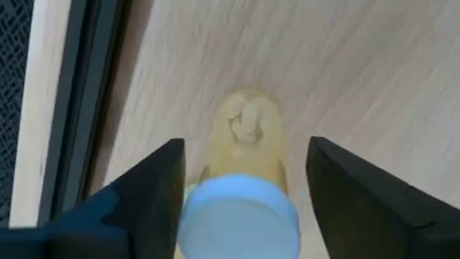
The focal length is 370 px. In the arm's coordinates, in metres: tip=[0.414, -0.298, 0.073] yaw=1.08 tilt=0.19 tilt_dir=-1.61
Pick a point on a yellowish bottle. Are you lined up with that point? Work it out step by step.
Yellowish bottle: pixel (239, 210)
Where the gripper would land: (246, 152)
Offset right in the image ≈ 0.002 m
Offset up in the image ≈ 0.008 m, after correcting for the viewing angle (in raw pixels, the point is below the landing spot)
Image right, in the arm's axes = (cos(yaw), sin(yaw)) = (cos(1.08), sin(1.08)) = (0.471, 0.882)
Image up, in the arm's axes = (-sin(yaw), cos(yaw)) = (-0.882, 0.471)
Move = offset right × image right + offset up × image up = 0.002 × (0.471, 0.882) + 0.008 × (-0.882, 0.471) = (-0.006, 0.006) m
Goal = tip + move = (0.414, -0.298) + (-0.006, 0.006) = (0.408, -0.292) m
Distance to move = √((-0.006)² + 0.006²) = 0.008 m
Lined up (within 0.02 m)? 0.008 < 0.02, so yes
